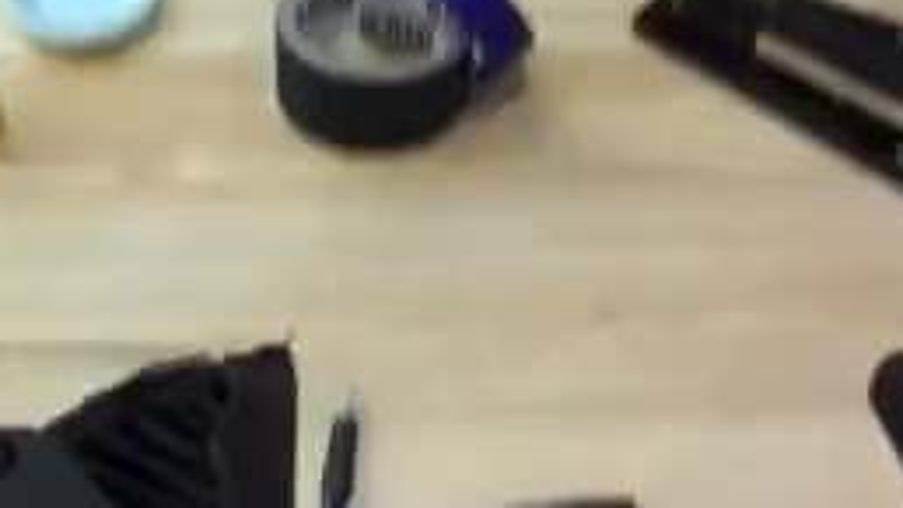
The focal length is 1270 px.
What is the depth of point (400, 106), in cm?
57.6
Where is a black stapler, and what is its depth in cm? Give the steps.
Position in the image: (880, 89)
Edges: (803, 128), (860, 12)
Span in the image = √((860 - 803)² + (128 - 12)²) = 129 px
Physical span ≈ 5.9 cm
Depth = focal length × physical span / span in the image = 1270 × 5.9 / 129 = 58.1 cm
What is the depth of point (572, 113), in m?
0.61
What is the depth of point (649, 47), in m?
0.64
